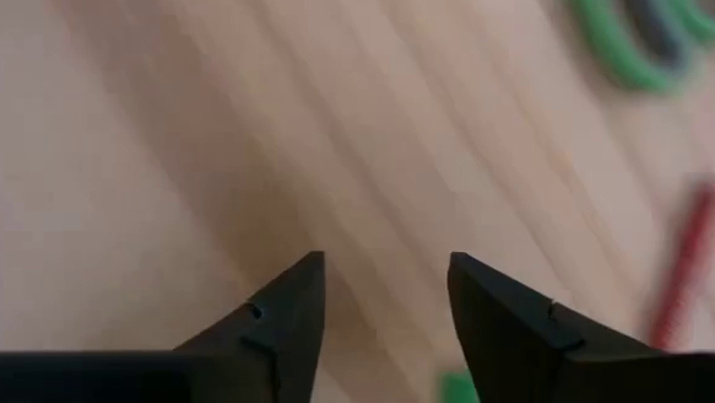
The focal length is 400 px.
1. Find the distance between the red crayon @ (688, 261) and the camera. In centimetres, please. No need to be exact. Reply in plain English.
The distance between the camera and the red crayon @ (688, 261) comes out to 15 cm.
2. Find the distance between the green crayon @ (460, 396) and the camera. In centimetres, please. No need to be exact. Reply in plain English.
The distance between the camera and the green crayon @ (460, 396) comes out to 13 cm.
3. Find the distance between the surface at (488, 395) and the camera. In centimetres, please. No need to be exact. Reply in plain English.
The distance between the camera and the surface at (488, 395) comes out to 8 cm.
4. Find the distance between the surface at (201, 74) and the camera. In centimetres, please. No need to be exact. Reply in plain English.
The distance between the camera and the surface at (201, 74) comes out to 12 cm.
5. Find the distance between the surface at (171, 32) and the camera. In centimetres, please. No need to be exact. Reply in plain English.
The distance between the camera and the surface at (171, 32) comes out to 11 cm.
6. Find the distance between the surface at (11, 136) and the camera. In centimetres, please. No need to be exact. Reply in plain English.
The distance between the camera and the surface at (11, 136) comes out to 10 cm.
